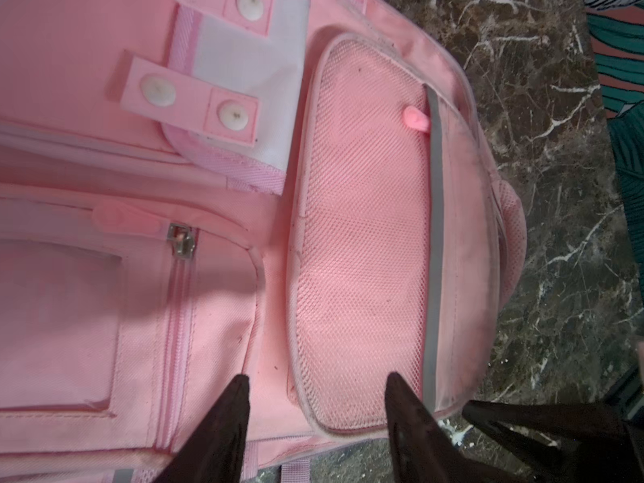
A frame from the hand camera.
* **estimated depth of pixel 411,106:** 7.6 inches.
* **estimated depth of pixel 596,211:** 16.2 inches.
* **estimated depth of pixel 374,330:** 6.7 inches.
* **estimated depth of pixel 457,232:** 8.1 inches.
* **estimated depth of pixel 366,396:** 6.6 inches.
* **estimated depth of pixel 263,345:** 5.7 inches.
